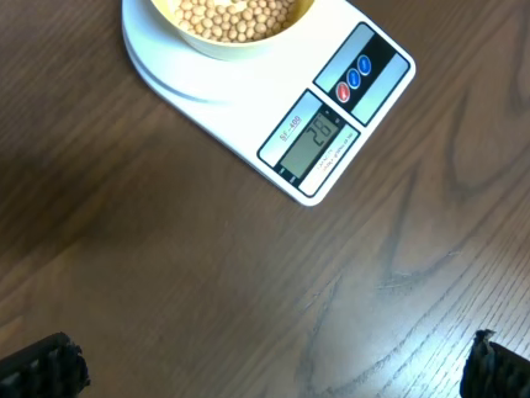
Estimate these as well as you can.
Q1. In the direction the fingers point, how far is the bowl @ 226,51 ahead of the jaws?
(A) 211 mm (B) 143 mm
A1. A

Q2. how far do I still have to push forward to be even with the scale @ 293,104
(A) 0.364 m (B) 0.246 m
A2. B

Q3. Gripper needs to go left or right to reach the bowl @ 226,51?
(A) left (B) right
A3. A

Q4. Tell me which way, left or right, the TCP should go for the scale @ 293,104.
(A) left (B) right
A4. B

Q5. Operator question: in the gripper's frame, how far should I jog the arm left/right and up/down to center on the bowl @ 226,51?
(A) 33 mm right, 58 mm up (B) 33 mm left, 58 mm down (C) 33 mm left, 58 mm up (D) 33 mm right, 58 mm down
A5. C

